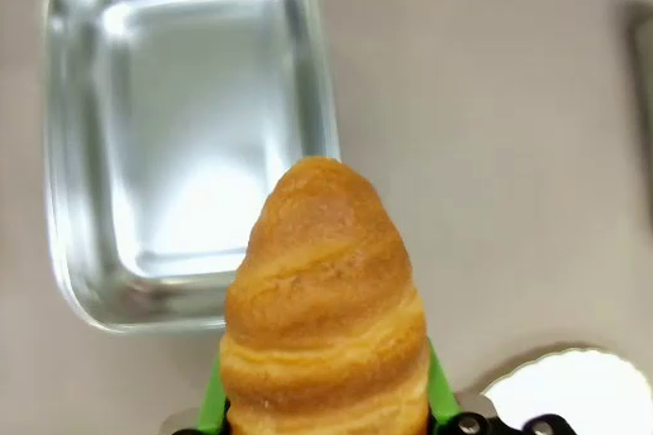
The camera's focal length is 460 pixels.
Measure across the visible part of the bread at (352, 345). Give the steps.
Real size ≈ 5.1 cm
Edges: (220, 345), (428, 345)
Apparent size = 428 - 220 = 208 px
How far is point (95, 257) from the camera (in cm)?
22.1
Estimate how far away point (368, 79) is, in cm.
23.9
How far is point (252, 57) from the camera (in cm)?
23.1
